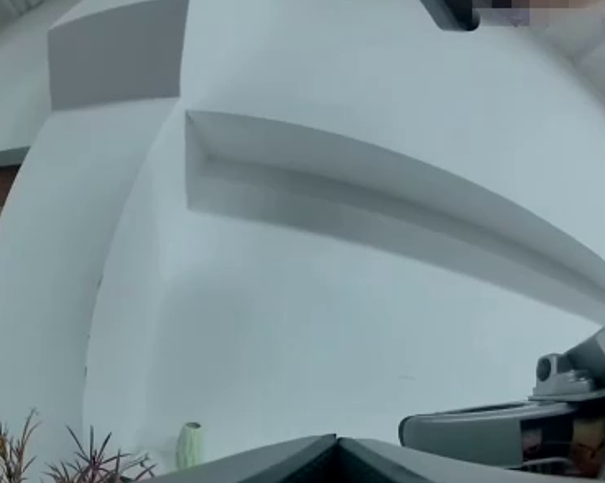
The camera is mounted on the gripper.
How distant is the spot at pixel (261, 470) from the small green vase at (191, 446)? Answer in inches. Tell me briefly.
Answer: Roughly 18.0 inches in a straight line.
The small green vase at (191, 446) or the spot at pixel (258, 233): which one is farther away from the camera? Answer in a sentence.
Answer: The spot at pixel (258, 233) is the more distant one.
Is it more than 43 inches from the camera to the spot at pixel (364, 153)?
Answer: nope
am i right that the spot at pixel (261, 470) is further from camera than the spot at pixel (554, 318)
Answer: nope
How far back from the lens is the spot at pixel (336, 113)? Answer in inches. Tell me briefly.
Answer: About 19.6 inches from the camera.
